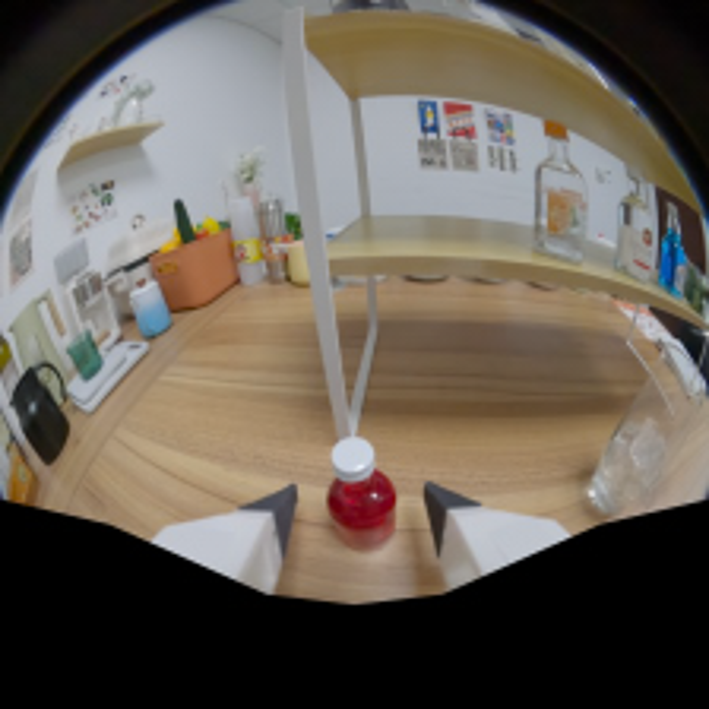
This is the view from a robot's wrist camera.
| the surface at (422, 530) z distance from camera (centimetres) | 16.0 |
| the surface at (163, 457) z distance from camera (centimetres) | 21.9 |
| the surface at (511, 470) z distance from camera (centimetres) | 18.6 |
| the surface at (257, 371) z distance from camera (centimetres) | 33.1 |
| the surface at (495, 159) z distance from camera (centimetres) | 131.9 |
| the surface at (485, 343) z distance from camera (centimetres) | 34.1 |
